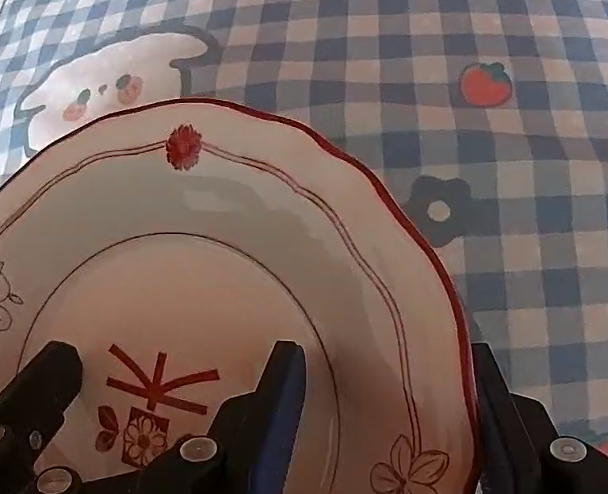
**depth check: point (x=310, y=403) vs point (x=397, y=3), which is farther**
point (x=397, y=3)

**depth check: point (x=270, y=346) vs point (x=357, y=59), which is farther**
point (x=357, y=59)

**depth check: point (x=346, y=315) vs point (x=120, y=129), which is farther**
point (x=120, y=129)

**For this image, is point (x=552, y=364) less than 8.4 centimeters away from the camera?**
no

